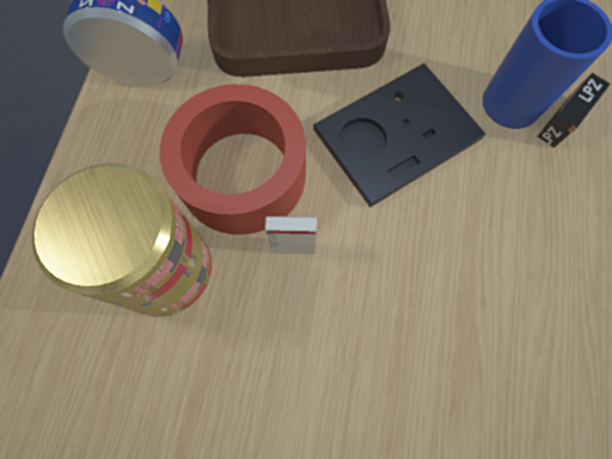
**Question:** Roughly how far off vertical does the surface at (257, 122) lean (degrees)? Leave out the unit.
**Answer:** 0

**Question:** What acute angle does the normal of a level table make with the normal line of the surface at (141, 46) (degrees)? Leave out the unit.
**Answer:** 90

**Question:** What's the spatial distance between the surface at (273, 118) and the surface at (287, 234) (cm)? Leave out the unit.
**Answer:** 9.5

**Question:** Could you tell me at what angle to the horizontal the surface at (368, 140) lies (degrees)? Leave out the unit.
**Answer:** 0

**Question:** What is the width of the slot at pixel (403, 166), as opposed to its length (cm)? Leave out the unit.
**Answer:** 0.9

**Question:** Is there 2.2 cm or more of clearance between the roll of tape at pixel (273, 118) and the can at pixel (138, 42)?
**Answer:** yes

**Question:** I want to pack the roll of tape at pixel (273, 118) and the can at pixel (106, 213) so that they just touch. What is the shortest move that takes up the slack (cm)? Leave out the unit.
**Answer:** 0.8

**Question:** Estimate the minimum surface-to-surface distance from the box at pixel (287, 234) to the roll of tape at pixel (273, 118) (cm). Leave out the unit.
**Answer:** 1.2

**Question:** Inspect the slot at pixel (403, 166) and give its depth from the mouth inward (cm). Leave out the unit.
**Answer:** 0.5

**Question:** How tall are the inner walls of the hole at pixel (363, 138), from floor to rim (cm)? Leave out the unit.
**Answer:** 0.7

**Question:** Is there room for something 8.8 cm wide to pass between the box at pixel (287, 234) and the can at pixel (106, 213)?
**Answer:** no

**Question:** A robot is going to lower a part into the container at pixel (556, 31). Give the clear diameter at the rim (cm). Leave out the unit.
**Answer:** 4.6

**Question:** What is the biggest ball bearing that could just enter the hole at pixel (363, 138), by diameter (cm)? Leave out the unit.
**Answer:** 3.9

